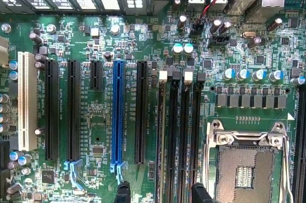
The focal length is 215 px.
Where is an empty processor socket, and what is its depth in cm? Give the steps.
Pixel: (247, 175)
Opposite edges: (218, 174), (270, 178)
Size in the image = sqrt((270 - 218)^2 + (178 - 174)^2) = 52 px
True size ≈ 4.8 cm
Distance from the camera = focal length * true size / size in the image = 215 * 4.8 / 52 = 19.8 cm
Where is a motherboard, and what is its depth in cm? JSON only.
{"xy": [94, 132], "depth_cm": 19.8}
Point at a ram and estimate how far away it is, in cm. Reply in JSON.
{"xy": [160, 154], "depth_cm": 19.5}
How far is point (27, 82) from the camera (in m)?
0.182
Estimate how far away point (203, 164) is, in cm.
19.4
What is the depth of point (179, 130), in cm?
19.3
